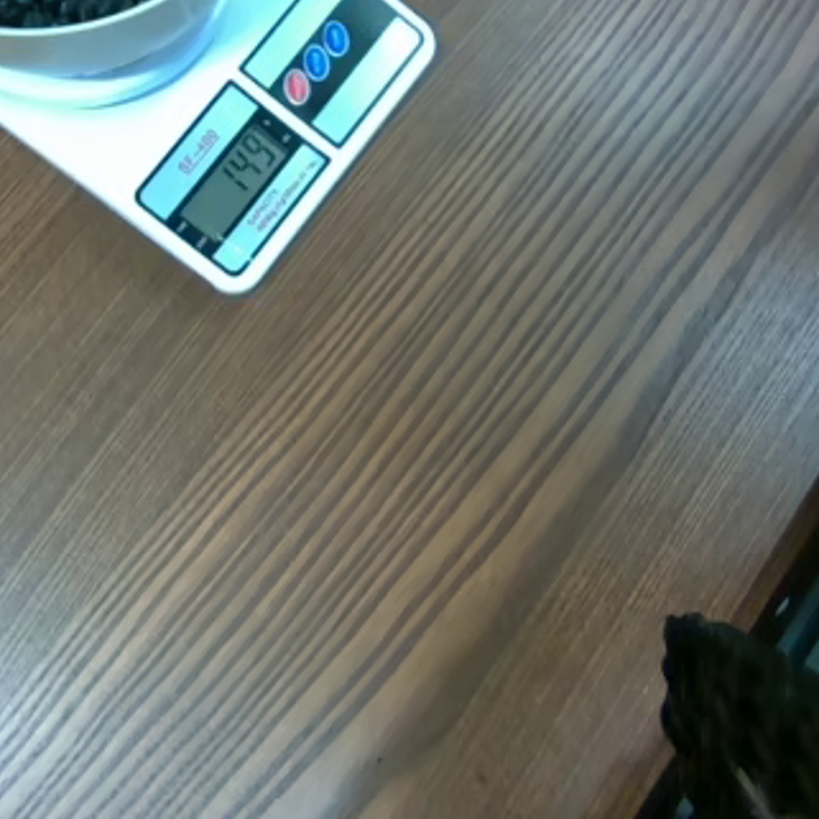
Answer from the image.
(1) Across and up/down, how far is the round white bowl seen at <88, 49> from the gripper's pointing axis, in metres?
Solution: 0.071 m to the left / 0.044 m up
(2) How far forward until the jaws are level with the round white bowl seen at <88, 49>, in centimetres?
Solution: 22.7 cm
